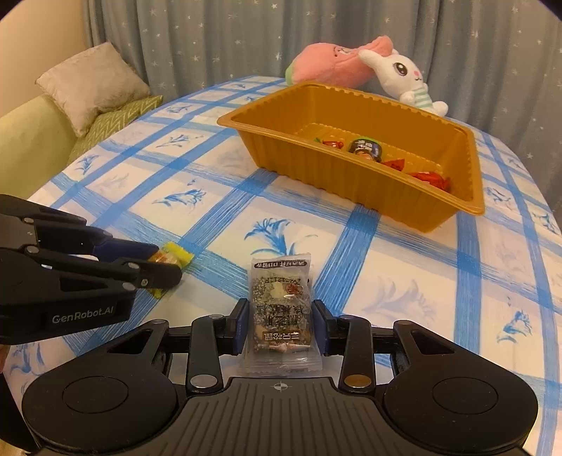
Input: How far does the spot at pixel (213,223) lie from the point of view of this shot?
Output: 9.2 in.
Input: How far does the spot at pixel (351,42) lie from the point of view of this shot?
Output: 23.4 in.
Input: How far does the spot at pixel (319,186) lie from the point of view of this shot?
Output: 10.5 in.
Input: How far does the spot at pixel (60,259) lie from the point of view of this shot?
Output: 3.4 in.
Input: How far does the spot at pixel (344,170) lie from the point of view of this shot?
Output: 8.8 in.
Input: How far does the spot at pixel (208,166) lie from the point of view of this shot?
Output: 11.9 in.
